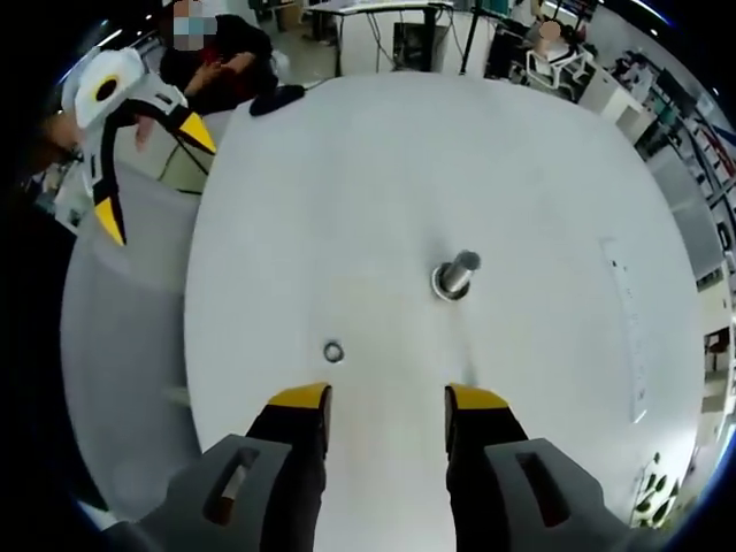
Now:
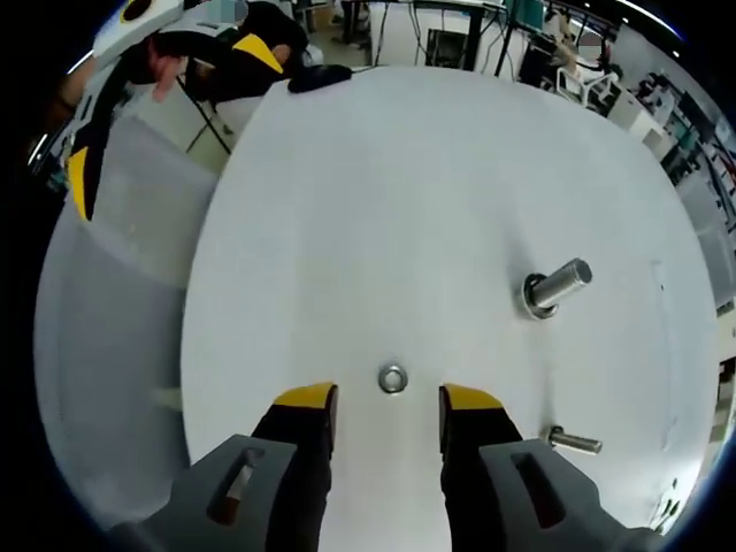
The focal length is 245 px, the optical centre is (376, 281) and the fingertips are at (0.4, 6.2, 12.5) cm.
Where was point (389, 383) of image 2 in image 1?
[331, 355]
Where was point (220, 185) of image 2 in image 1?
[201, 207]
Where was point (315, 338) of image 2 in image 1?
[281, 328]
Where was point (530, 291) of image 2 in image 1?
[441, 278]
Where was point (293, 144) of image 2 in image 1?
[256, 168]
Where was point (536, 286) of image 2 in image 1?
[445, 274]
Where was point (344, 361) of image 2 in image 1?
[304, 346]
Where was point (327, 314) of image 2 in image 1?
[287, 309]
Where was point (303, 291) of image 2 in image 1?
[270, 293]
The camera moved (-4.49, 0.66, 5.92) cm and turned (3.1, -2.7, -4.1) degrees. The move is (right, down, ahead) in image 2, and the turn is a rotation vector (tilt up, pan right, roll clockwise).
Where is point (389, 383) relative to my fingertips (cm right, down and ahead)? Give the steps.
Same point in image 1: (331, 355)
Lens distortion: too large to triangulate
Estimated depth: about 15.0 cm
Right of the camera: about 0.8 cm
Down from the camera: about 6.7 cm
Offset = (right, down, depth) - fingertips = (0.8, 6.7, 15.0) - (0.4, 6.2, 12.5) = (0.4, 0.5, 2.5) cm
Is that point where the fingertips would close? no
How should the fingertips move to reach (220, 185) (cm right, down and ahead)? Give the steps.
Same point in image 1: (201, 207)
Lens distortion: too large to triangulate
Estimated depth: about 22.3 cm
Right of the camera: about -18.0 cm
Down from the camera: about -11.0 cm
Offset = (right, down, depth) - fingertips = (-18.0, -11.0, 22.3) - (0.4, 6.2, 12.5) = (-18.4, -17.2, 9.8) cm
Is that point where the fingertips would close? no
